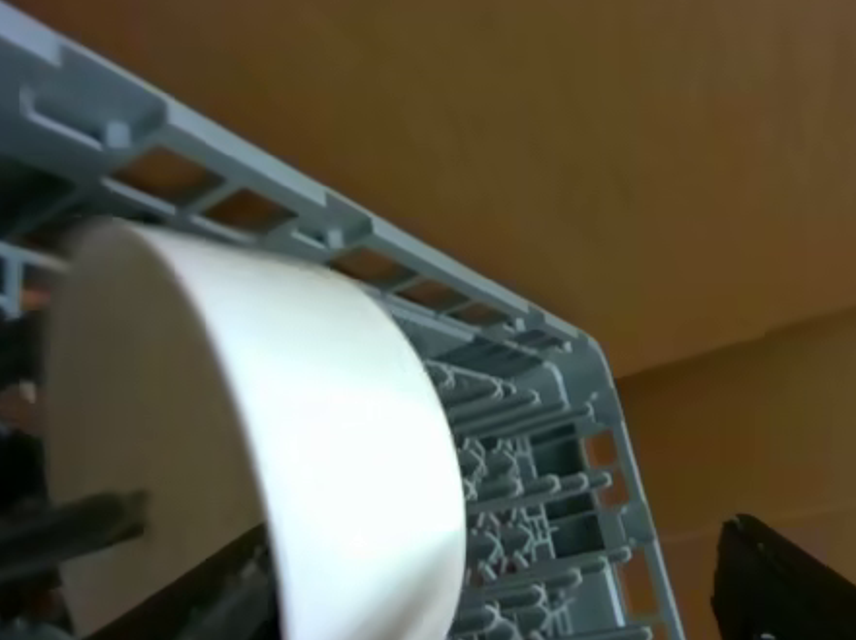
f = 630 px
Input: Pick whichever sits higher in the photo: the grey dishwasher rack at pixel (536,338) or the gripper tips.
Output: The grey dishwasher rack at pixel (536,338).
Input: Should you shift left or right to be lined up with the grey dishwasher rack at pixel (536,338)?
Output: Right.
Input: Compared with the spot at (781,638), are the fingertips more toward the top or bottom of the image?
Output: Top.
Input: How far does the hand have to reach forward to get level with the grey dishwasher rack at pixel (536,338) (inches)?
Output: About 13 in.
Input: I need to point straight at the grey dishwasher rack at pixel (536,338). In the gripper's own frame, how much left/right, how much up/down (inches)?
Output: Right 1 in and down 5 in.
